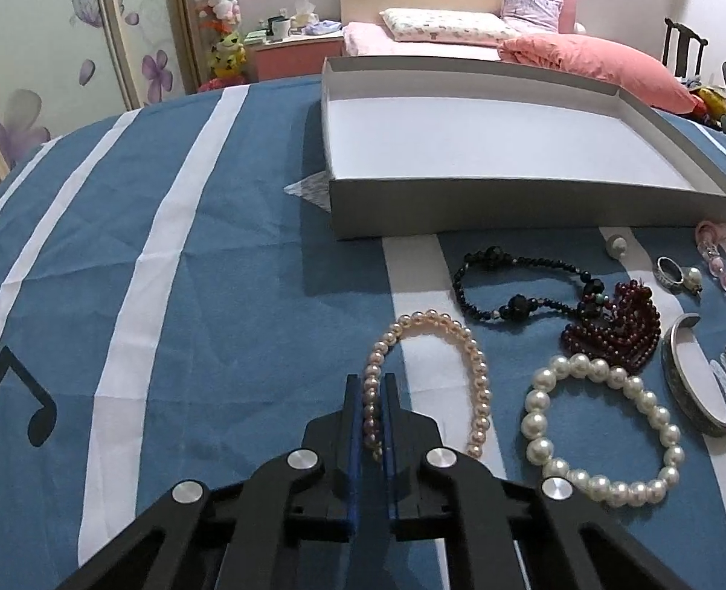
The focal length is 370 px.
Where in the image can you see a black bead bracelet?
[516, 280]

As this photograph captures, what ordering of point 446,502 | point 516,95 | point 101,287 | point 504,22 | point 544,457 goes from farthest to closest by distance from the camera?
1. point 504,22
2. point 516,95
3. point 101,287
4. point 544,457
5. point 446,502

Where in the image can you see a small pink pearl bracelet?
(469,349)

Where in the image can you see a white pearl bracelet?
(601, 433)

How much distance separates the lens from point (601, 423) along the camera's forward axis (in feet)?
0.38

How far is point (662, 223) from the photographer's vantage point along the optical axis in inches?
7.21

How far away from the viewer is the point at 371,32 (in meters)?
1.51

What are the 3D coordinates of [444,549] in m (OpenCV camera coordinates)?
(0.025, 0.079, 0.094)

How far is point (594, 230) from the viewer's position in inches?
7.20

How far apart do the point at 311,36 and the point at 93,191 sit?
5.722ft

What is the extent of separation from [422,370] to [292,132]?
0.663 ft

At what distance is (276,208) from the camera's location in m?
0.19

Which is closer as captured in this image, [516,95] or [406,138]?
[406,138]

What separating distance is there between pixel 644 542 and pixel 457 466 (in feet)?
0.32

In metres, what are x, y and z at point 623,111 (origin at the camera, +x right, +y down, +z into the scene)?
(0.283, -0.201, 0.296)

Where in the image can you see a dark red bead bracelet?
(613, 331)

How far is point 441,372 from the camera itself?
13.3cm

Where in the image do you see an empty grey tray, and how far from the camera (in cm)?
(530, 206), 16.6 cm

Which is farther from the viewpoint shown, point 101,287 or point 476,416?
point 101,287

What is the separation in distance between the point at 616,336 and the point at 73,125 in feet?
4.29

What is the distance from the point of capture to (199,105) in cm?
30.5

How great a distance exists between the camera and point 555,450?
0.11m
